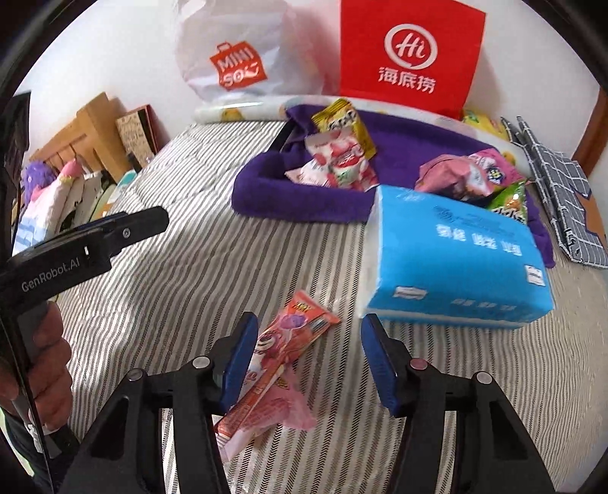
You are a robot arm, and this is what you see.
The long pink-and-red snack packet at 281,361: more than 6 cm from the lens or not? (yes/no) yes
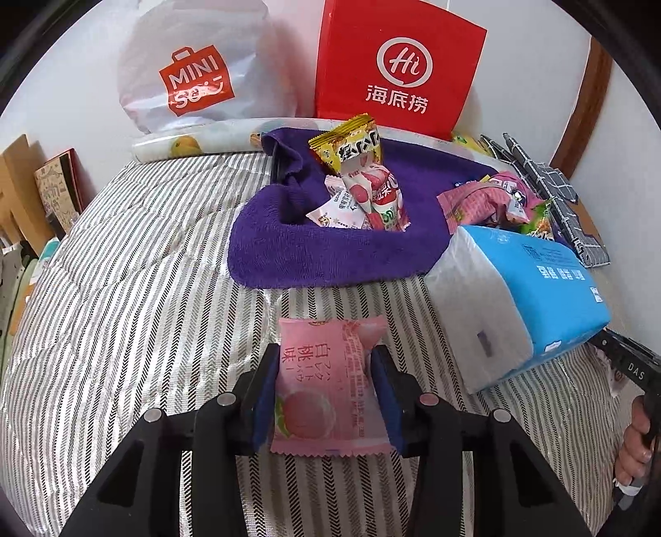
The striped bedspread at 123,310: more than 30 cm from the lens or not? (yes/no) no
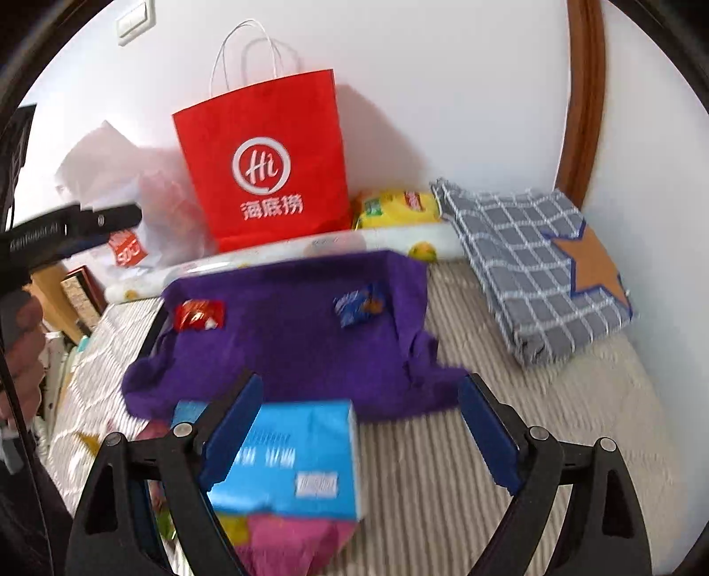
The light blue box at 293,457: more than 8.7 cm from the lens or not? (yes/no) yes
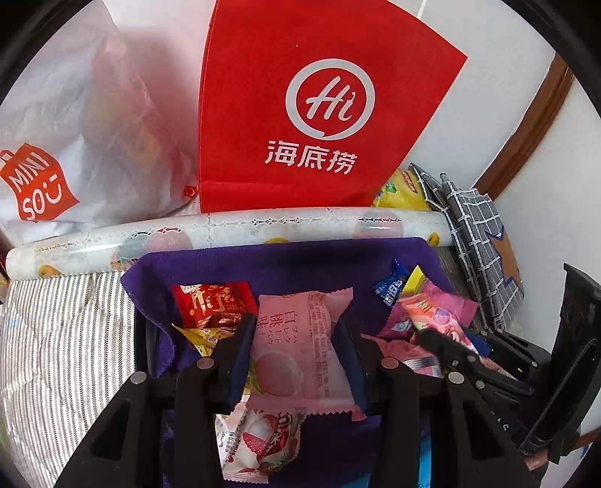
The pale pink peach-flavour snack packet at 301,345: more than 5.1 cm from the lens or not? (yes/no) yes
